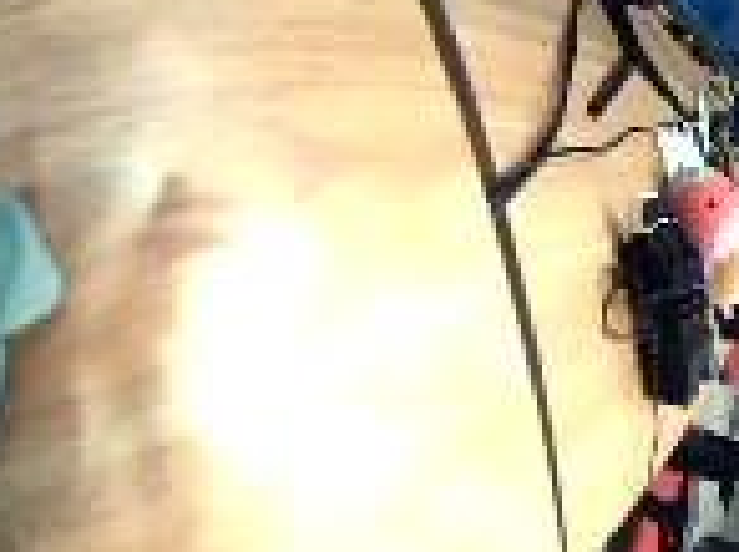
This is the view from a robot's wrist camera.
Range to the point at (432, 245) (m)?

0.165 metres

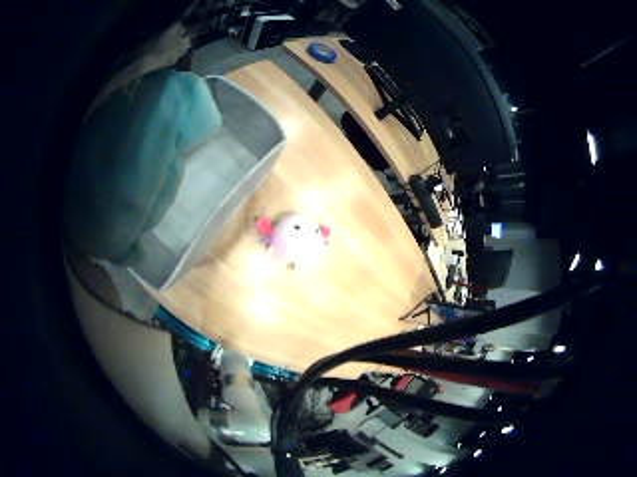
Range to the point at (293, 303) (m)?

0.379 metres

